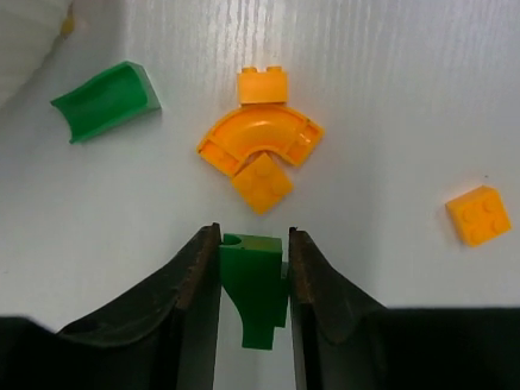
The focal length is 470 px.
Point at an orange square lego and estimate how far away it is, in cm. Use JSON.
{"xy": [477, 212], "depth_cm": 16.2}
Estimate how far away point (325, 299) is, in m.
0.089
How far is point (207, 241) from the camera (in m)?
0.131
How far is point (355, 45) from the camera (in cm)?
16.0
